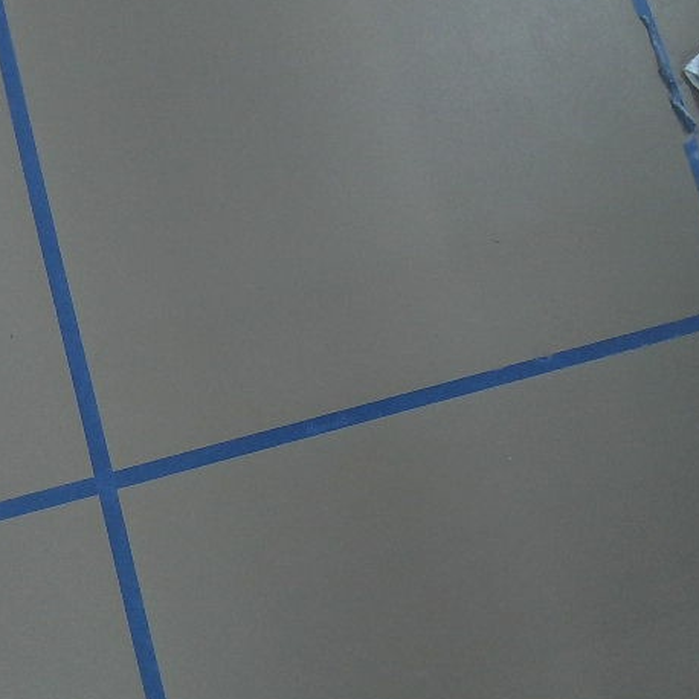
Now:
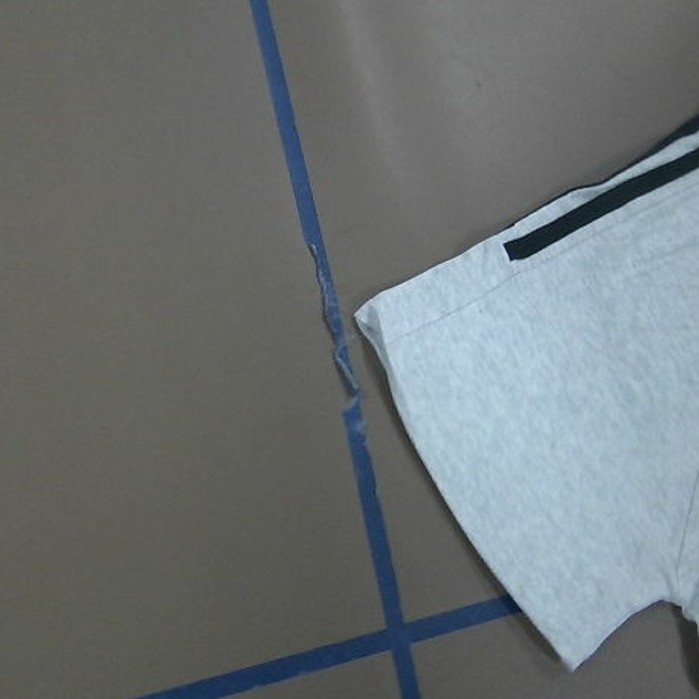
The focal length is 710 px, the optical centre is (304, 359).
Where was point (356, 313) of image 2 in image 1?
[686, 67]
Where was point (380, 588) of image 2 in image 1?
out of view
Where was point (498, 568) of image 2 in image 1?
out of view
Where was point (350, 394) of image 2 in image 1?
[687, 131]
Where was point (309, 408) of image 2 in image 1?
[657, 142]
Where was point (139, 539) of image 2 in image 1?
[545, 242]
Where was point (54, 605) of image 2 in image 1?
[491, 289]
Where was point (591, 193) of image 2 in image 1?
out of view
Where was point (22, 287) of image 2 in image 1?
[433, 60]
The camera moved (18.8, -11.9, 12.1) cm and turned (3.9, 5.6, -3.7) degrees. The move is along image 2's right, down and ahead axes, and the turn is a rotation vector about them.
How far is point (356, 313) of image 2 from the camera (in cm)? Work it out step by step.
Same point in image 1: (686, 67)
Lens distortion: small
Corrected for the turn = (686, 67) rotated by (-3.9, -5.6, 3.7) degrees = (608, 155)
Shift in x = 608 - 356 = 252 px
Pixels from centre = 608 - 304 = 304 px
Depth = (focal length · move right - pixels from centre · move ahead) / shift = (710 · 18.8 - 304 · 12.1) / 252 = (13348 - 3678.4) / 252 = 9669.6 / 252 = 38.4 cm
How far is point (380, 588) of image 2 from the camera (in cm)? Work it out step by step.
Same point in image 1: out of view, so can't triangulate
Depth ≈ 35.5 cm
